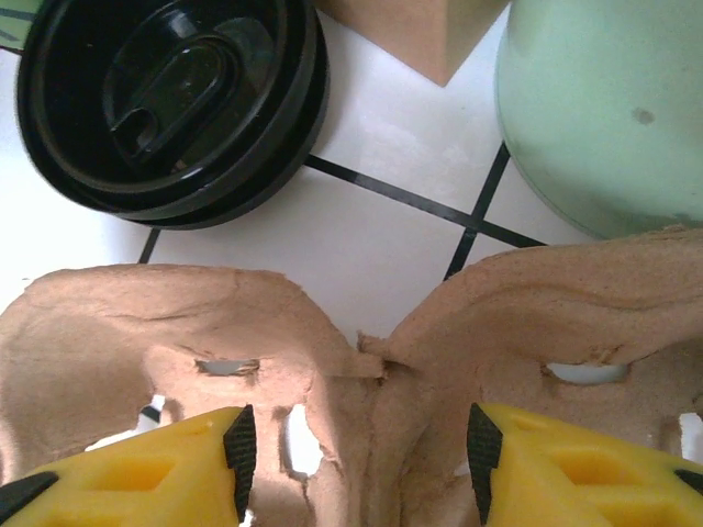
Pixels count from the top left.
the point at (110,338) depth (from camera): 0.113 metres.
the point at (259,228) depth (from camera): 0.144 metres.
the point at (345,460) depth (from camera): 0.092 metres.
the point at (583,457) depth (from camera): 0.069 metres.
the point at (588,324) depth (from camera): 0.087 metres.
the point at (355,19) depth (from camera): 0.131 metres.
